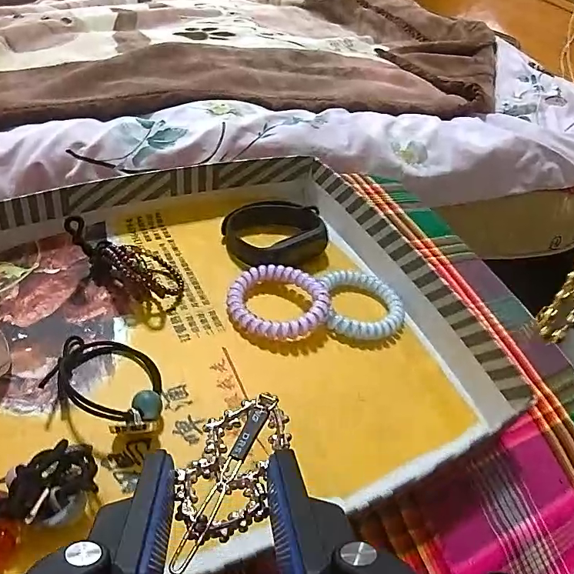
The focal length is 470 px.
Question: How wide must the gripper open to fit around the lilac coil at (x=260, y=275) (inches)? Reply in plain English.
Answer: A gripper closing on the lilac coil at (x=260, y=275) needs an opening of about 2.1 in.

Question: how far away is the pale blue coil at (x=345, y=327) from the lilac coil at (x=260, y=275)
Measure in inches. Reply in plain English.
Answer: The estimated distance from the pale blue coil at (x=345, y=327) to the lilac coil at (x=260, y=275) is 2.2 in.

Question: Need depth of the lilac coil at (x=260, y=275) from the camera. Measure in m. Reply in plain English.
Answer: From where the picture was taken, the lilac coil at (x=260, y=275) is about 0.261 m away.

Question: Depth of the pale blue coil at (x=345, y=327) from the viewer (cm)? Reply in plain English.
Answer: The pale blue coil at (x=345, y=327) lies at roughly 24.4 cm from the camera.

